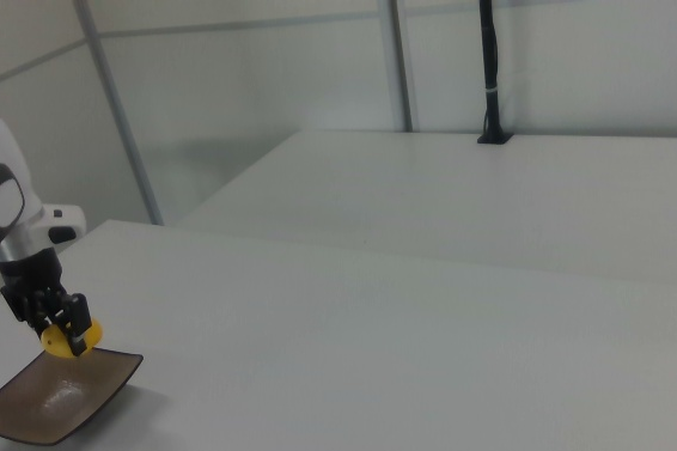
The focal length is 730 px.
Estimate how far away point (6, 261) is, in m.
0.967
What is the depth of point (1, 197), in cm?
84.2
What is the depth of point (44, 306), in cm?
100.3
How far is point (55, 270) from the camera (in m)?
0.991
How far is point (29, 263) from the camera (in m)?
0.956
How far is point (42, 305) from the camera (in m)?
1.002
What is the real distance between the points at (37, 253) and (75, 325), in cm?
11.2
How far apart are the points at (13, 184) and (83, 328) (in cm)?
23.8
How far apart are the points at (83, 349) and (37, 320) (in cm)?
8.2
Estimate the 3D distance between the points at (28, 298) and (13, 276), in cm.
5.8
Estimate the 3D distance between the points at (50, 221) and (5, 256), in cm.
7.2
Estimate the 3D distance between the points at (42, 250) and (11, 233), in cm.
6.3
